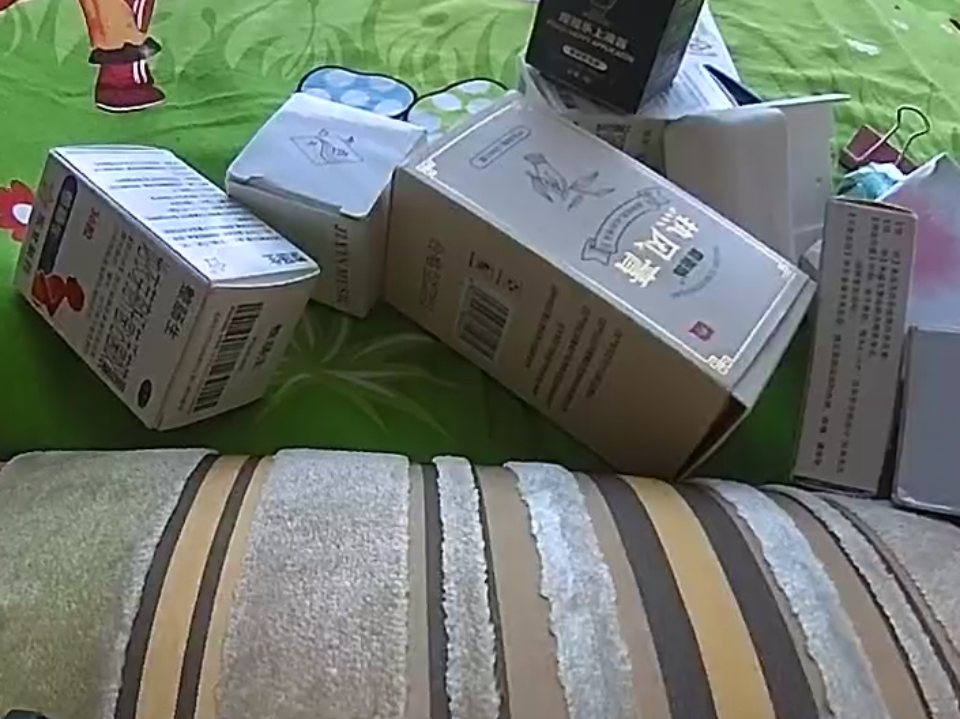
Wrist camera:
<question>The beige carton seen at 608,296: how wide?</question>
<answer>about 0.067m</answer>
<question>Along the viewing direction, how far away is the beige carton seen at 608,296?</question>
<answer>about 0.176m</answer>
